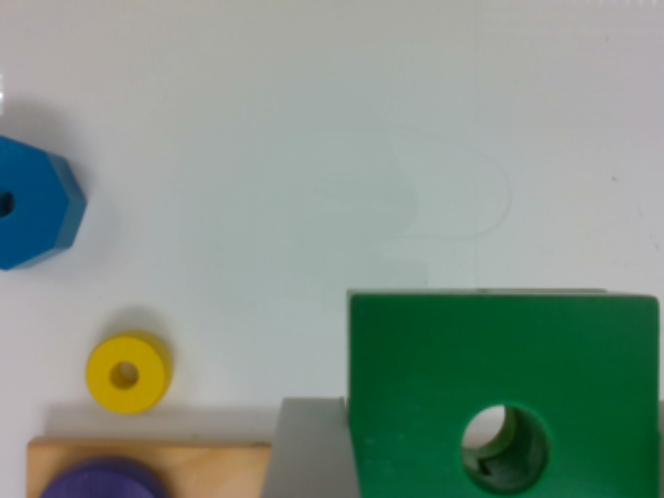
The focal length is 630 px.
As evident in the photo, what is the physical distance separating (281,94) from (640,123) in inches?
8.54

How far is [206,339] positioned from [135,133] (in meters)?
0.13

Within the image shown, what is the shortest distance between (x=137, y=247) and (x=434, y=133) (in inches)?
7.51

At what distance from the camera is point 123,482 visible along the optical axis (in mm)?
345

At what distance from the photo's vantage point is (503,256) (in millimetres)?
387

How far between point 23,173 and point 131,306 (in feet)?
0.31

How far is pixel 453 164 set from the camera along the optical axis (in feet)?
1.26

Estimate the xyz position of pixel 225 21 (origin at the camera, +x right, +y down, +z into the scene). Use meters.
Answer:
(-0.064, -0.134, 0.380)

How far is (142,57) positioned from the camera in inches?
14.92

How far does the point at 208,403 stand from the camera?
15.17 inches

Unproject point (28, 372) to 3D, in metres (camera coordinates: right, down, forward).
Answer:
(-0.182, 0.074, 0.382)

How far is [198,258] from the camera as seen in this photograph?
1.257ft

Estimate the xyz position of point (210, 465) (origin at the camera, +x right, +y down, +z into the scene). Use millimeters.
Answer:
(-70, 124, 365)

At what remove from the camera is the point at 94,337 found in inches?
15.08

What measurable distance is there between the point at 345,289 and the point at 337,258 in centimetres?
2.0

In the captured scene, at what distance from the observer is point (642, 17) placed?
0.39 meters

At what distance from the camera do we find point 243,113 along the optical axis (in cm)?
38.1

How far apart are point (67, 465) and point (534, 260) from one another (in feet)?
0.97
